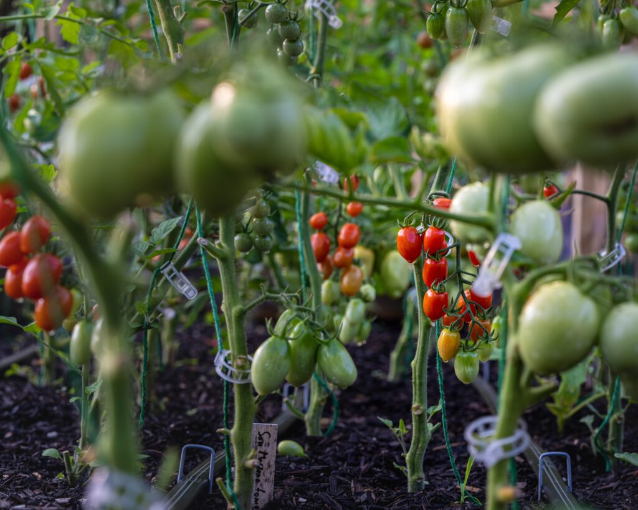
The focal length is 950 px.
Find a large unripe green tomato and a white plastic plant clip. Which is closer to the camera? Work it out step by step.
Large unripe green tomato: pixel (497, 108), depth ≈ 50.1 cm
White plastic plant clip: pixel (495, 264), depth ≈ 57.7 cm
Comparison: 50.1 < 57.7
Closer to the camera: large unripe green tomato
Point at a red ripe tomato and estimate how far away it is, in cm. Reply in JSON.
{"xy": [41, 275], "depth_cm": 63.6}
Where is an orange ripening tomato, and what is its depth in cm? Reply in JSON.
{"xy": [53, 309], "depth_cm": 65.5}
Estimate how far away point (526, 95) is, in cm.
50.1
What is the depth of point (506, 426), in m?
0.58
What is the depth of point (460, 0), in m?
0.84
